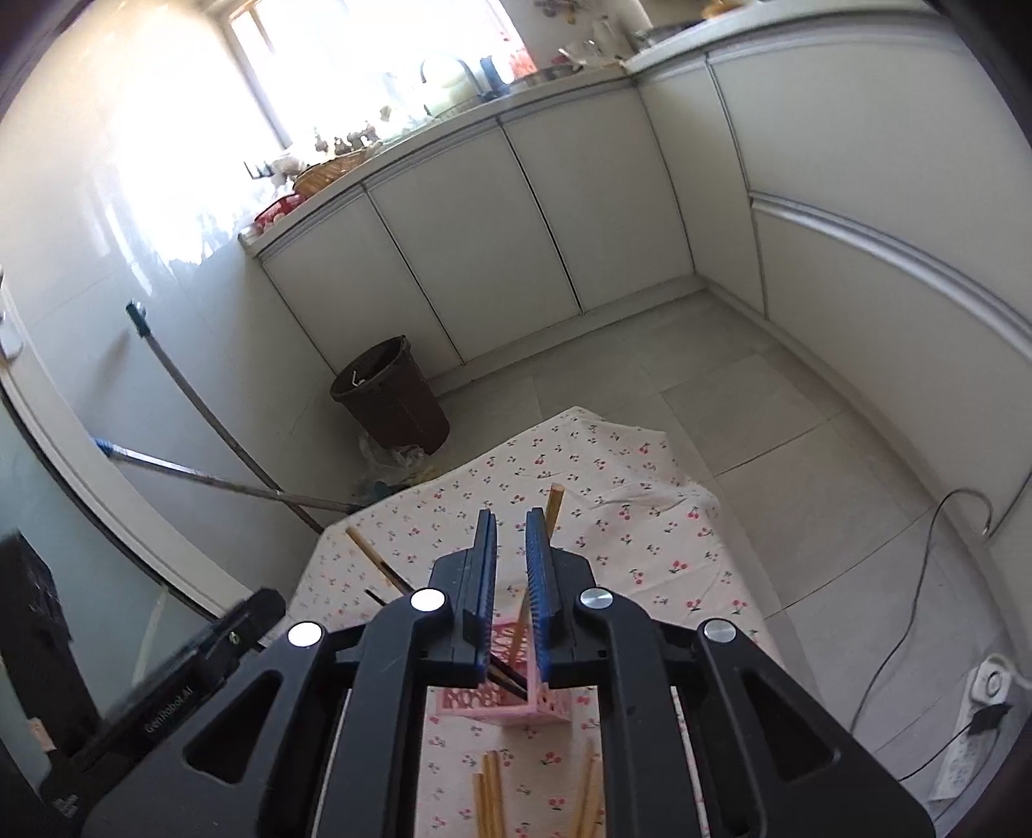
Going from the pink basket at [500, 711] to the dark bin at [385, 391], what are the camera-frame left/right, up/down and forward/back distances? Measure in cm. 30.5 centimeters to the left, 27.7 centimeters up, 74.7 centimeters forward
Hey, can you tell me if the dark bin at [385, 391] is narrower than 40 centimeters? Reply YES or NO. YES
